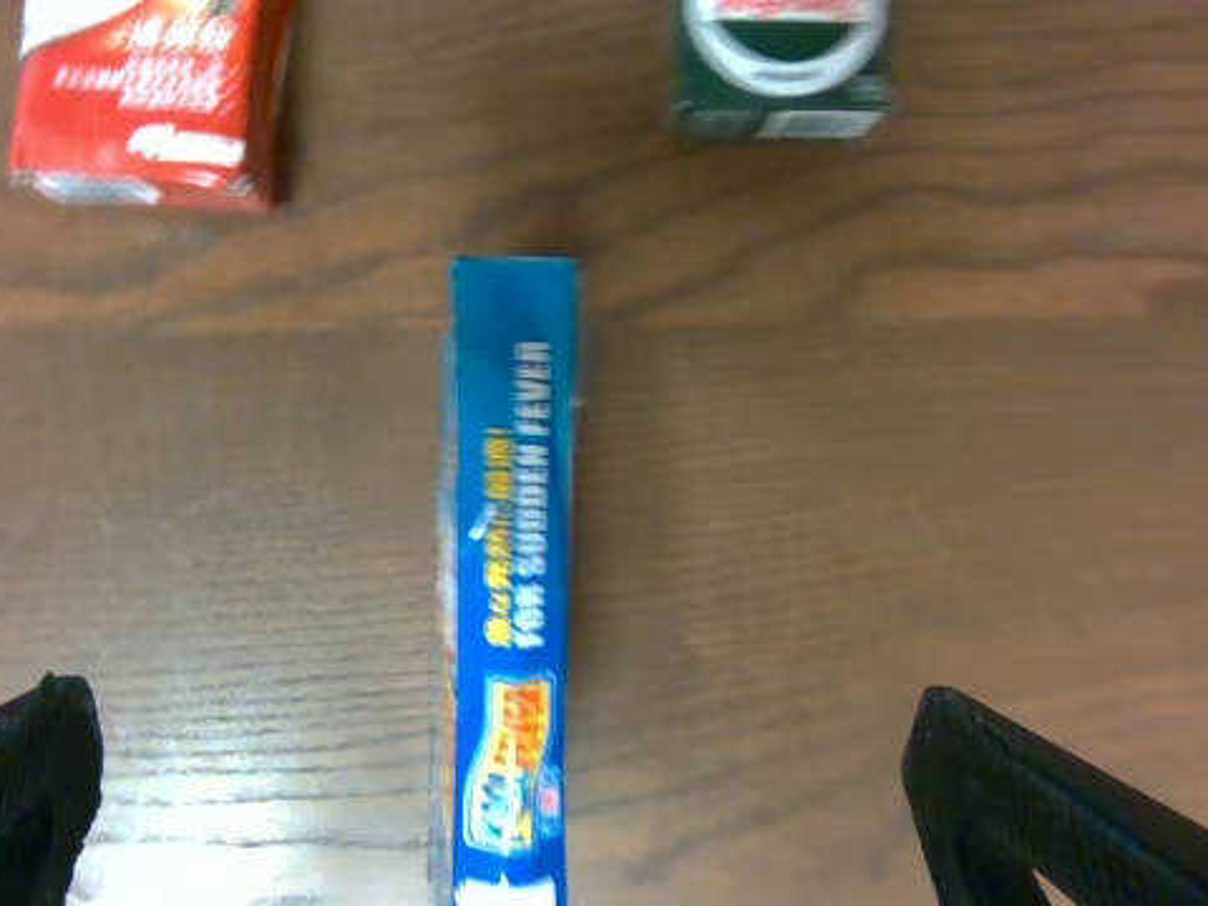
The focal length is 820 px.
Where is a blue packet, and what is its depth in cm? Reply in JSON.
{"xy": [512, 373], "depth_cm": 15.7}
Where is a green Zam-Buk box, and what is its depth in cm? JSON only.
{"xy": [778, 59], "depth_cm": 23.8}
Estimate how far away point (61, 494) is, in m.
0.259
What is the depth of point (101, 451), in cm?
26.0
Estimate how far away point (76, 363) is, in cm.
26.0
